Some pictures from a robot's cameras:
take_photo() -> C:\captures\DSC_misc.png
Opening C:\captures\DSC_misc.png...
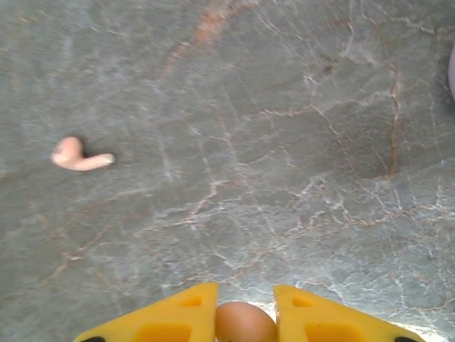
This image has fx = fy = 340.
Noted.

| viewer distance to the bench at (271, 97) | 14.7 cm |
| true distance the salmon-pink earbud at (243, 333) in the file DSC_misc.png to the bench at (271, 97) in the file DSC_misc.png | 9.6 cm |
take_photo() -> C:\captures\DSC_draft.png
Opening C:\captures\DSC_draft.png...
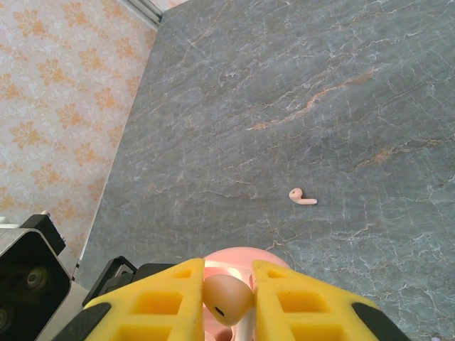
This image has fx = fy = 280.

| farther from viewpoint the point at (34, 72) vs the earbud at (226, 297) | the point at (34, 72) |
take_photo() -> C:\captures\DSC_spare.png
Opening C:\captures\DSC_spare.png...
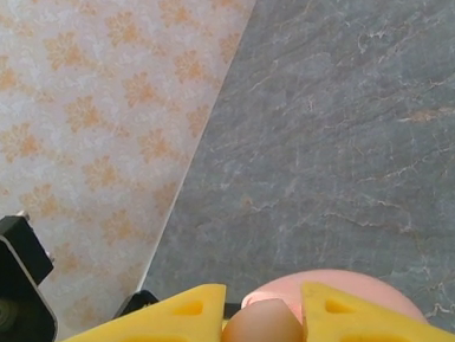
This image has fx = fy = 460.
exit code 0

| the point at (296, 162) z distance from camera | 51.5 cm |
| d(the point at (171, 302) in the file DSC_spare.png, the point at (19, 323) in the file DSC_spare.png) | 7.8 cm |
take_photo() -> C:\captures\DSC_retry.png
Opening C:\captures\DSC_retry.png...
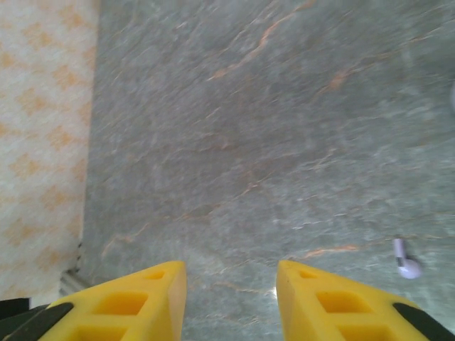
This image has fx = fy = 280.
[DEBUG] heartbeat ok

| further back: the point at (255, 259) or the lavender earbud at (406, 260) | the point at (255, 259) |
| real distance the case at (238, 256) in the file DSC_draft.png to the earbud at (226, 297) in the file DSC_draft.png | 2.9 cm |
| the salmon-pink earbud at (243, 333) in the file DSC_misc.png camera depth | 8.8 cm |
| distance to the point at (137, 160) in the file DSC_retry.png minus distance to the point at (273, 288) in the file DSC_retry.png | 18.2 cm |
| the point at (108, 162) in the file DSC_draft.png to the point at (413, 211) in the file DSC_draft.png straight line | 65.9 cm |
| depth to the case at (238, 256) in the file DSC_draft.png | 11.7 cm |
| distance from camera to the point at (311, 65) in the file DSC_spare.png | 55.5 cm |
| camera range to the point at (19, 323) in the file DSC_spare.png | 14.0 cm |
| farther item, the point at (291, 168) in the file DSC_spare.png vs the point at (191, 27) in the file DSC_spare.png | the point at (191, 27) in the file DSC_spare.png |
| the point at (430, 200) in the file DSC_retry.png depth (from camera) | 23.0 cm |
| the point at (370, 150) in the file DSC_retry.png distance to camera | 26.0 cm |
